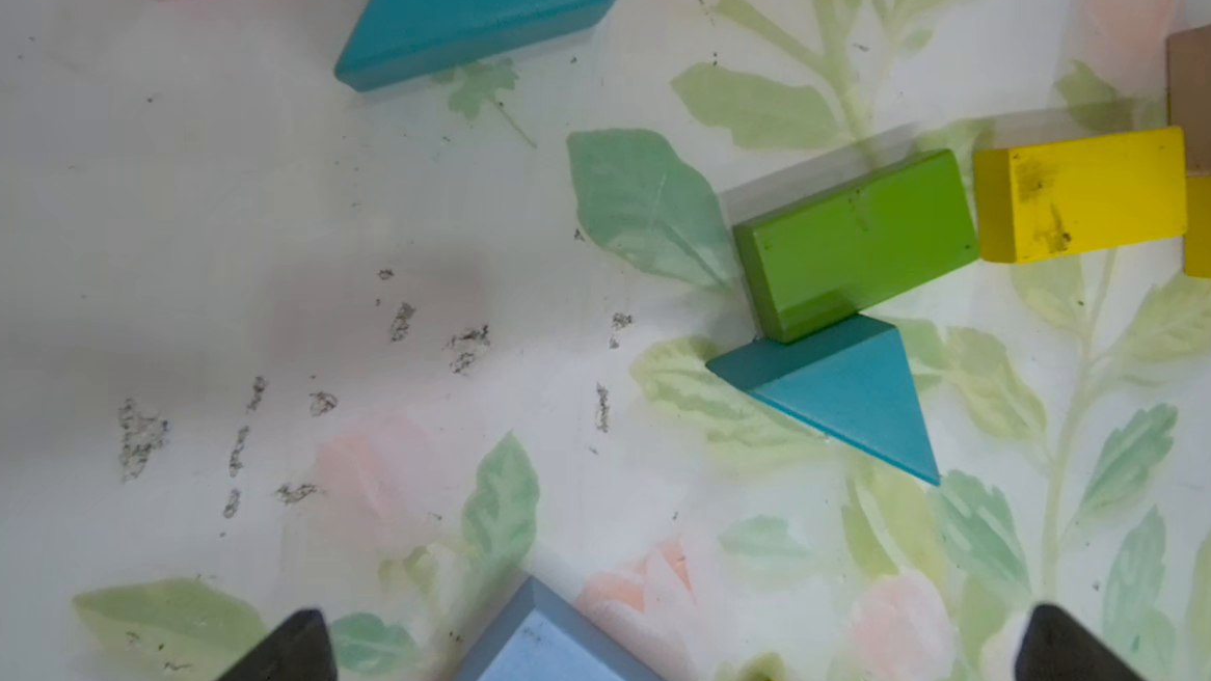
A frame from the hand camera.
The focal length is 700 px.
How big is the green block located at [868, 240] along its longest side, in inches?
2.5 in.
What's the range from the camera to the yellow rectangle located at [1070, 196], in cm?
19.4 cm.
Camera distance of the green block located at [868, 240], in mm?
180 mm.
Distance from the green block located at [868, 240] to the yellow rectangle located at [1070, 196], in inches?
2.5 in.
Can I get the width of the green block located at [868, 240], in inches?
1.2 in.
